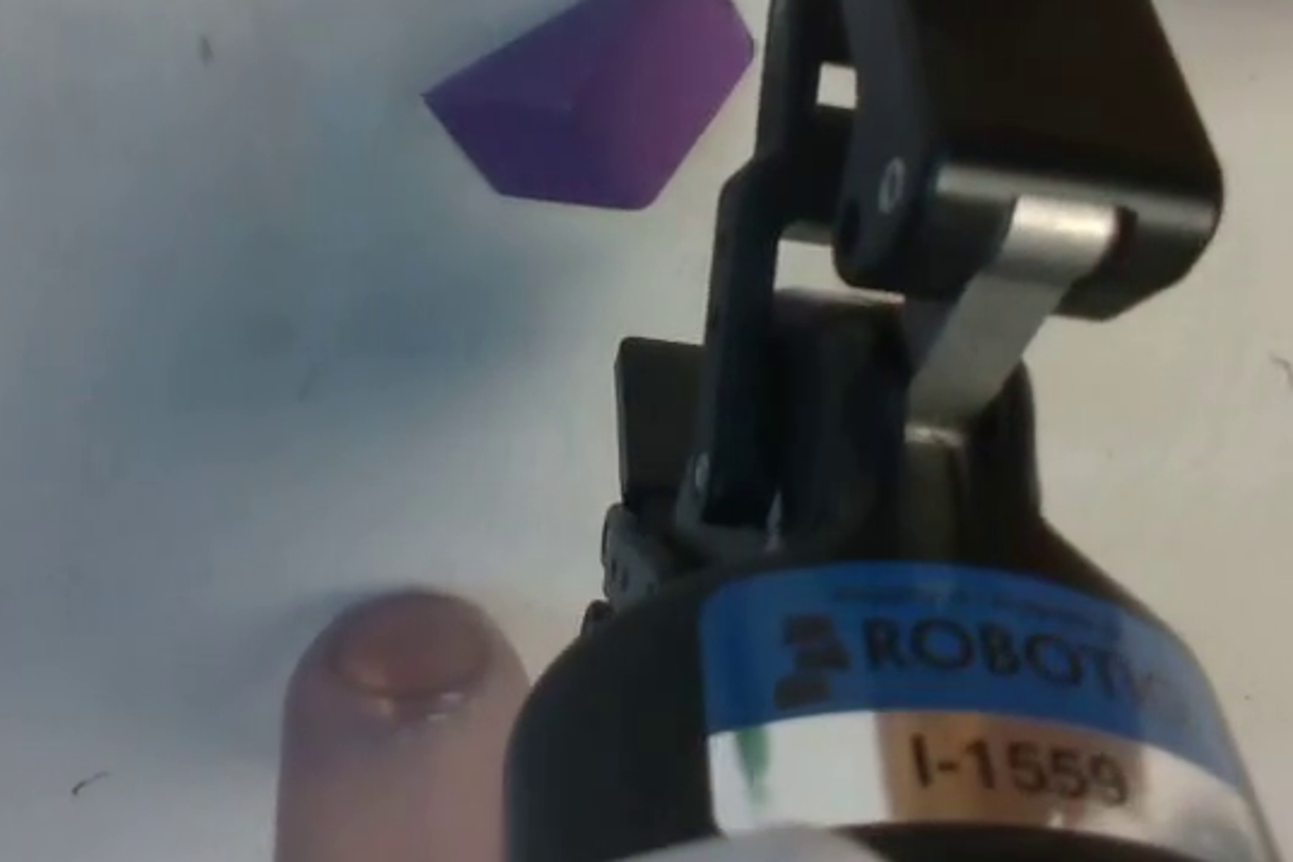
What's the physical length of the purple block at pixel (588, 109)?
Options: 5.7 cm | 3.3 cm
5.7 cm
